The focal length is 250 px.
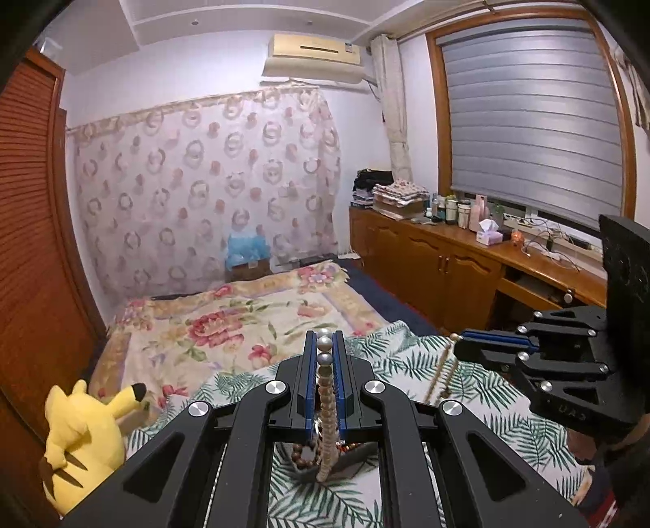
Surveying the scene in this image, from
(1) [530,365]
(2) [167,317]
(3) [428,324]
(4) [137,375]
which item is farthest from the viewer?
(2) [167,317]

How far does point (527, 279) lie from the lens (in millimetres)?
1006

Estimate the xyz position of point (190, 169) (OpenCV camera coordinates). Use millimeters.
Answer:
(-1041, -834, 1612)

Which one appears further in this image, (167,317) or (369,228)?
(369,228)

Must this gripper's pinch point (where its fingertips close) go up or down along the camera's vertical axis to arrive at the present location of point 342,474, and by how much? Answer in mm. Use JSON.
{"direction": "down", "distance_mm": 237}

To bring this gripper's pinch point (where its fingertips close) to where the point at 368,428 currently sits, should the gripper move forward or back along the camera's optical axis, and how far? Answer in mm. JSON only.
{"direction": "back", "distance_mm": 65}

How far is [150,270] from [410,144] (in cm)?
247.7

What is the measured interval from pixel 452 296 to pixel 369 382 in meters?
1.542

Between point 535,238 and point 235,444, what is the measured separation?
1.699 metres

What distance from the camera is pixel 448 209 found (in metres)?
1.646

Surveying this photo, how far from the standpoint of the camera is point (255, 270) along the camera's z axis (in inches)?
73.38

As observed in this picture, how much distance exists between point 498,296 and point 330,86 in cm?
214.2

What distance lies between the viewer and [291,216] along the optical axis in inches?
82.66

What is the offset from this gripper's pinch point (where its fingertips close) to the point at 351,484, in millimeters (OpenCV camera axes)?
(36, 244, 118)

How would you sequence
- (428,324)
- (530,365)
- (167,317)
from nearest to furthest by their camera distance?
(530,365) < (428,324) < (167,317)

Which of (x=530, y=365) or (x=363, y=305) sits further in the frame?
(x=363, y=305)

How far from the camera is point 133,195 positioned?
145.4cm

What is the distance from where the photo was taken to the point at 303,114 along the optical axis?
1794 mm

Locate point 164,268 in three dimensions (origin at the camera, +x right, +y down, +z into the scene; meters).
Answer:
(-1.332, -0.069, 1.776)

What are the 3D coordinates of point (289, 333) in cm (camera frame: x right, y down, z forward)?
(-14.8, 23.7, 102.2)

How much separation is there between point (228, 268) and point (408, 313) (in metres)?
1.448

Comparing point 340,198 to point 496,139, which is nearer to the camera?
point 496,139

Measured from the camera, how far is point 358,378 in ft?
0.282

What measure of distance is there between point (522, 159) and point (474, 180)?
446 millimetres

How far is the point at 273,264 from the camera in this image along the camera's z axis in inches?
85.66

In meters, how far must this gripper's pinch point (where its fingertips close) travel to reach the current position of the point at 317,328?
0.927

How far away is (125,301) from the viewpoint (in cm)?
169.3
